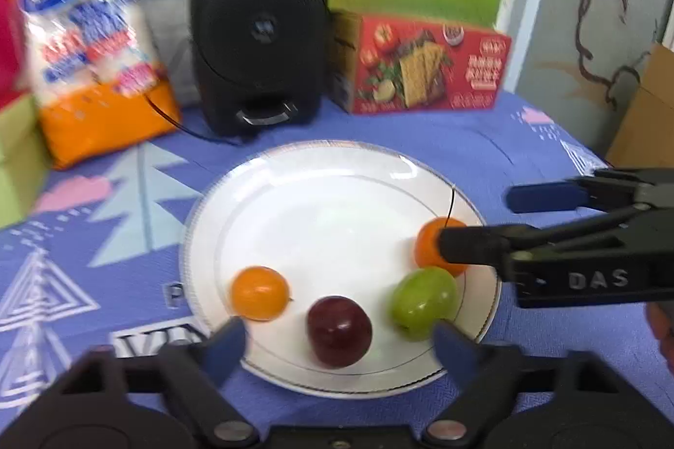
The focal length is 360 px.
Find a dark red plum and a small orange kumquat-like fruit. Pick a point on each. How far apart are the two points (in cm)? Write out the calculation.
Dark red plum: at (339, 330), depth ≈ 17.0 cm
Small orange kumquat-like fruit: at (259, 293), depth ≈ 18.8 cm
Offset across the image ≈ 4.5 cm
Depth offset = 18.8 - 17.0 = 1.8 cm
Total distance = √(offset across the image² + depth offset²) = √(4.5² + 1.8²) = 4.8 cm
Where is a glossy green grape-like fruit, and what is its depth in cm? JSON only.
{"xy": [424, 302], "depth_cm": 18.6}
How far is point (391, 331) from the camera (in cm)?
20.3
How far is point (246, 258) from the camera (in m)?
0.23
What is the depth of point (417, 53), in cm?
34.5
